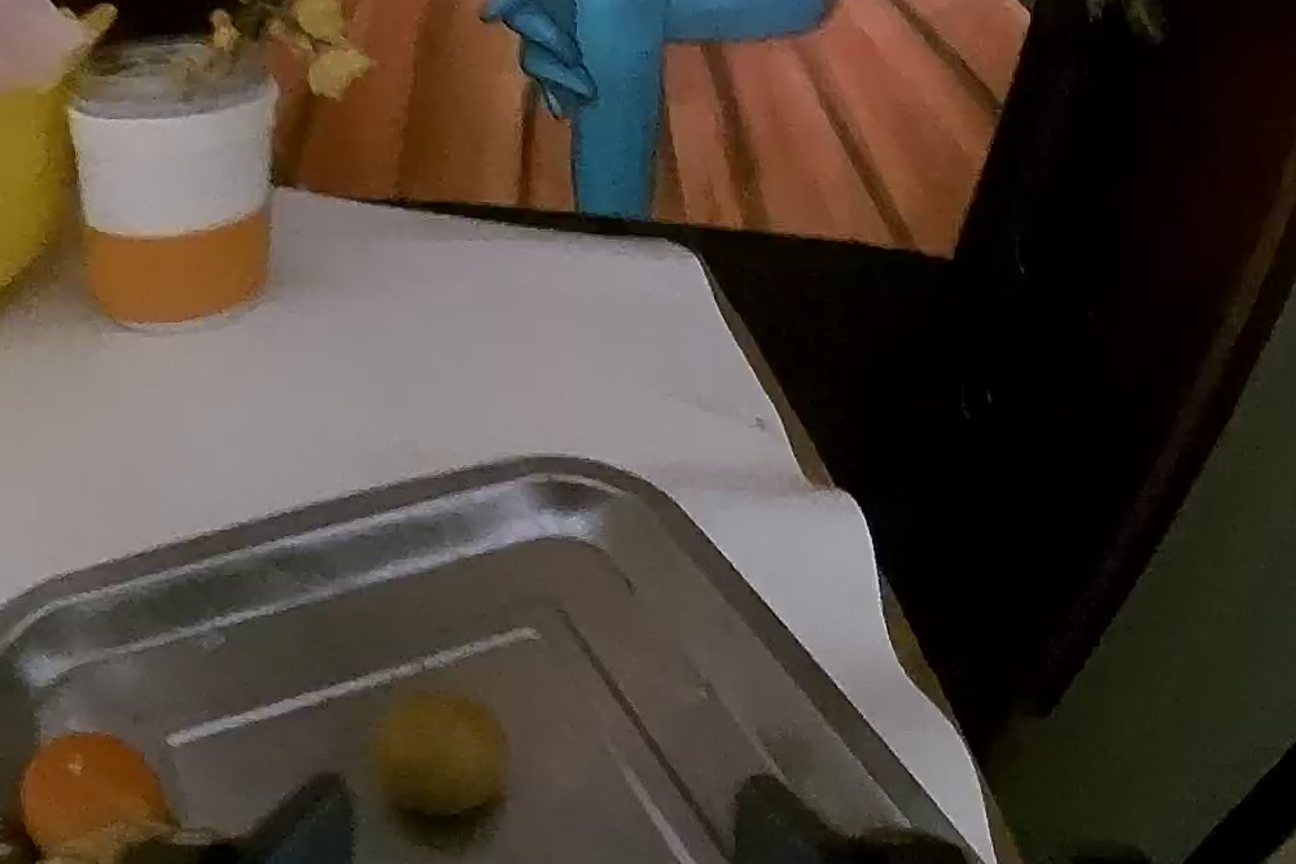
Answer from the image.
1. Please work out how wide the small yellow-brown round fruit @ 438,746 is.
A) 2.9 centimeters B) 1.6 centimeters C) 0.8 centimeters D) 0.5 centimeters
A
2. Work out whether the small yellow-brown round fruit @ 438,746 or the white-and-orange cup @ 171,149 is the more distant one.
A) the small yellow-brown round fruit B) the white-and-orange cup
B
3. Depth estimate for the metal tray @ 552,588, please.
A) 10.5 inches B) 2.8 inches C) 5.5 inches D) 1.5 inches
A
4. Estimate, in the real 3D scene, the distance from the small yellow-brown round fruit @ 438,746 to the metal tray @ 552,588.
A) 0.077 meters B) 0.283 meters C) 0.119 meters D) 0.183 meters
A
